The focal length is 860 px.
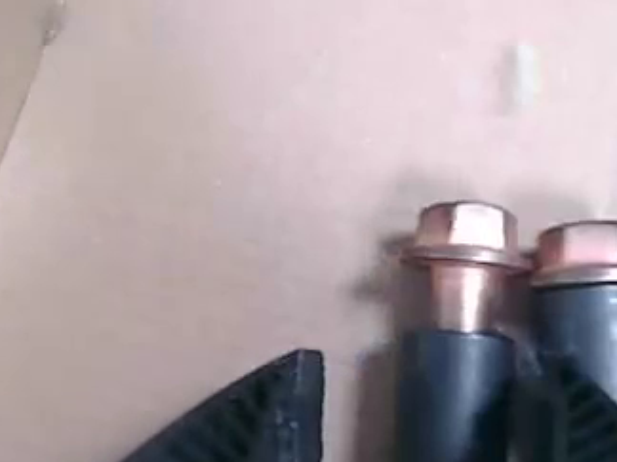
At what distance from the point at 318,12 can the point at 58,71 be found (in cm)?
5.6

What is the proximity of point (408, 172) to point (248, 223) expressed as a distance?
33mm

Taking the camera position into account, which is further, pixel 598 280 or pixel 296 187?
pixel 296 187

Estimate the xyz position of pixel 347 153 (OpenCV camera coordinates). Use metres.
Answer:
(0.008, -0.016, 0.171)

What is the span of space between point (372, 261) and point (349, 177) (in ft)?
0.057

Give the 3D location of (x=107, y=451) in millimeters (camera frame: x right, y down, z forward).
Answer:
(-38, 42, 168)

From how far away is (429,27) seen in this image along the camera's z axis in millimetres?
173

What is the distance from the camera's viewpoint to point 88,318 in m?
0.174

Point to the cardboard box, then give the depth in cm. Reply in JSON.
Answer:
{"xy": [139, 145], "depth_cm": 17.9}

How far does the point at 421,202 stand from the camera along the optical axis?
167 millimetres

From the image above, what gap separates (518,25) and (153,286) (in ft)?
0.293

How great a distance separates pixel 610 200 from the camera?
0.161 m

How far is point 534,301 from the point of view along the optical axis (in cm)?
15.1

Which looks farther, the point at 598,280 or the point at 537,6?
the point at 537,6

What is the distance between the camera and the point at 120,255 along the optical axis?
17.5cm

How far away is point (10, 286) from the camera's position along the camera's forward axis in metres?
0.178

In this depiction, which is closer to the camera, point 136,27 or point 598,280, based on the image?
point 598,280

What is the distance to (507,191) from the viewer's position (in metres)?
0.165
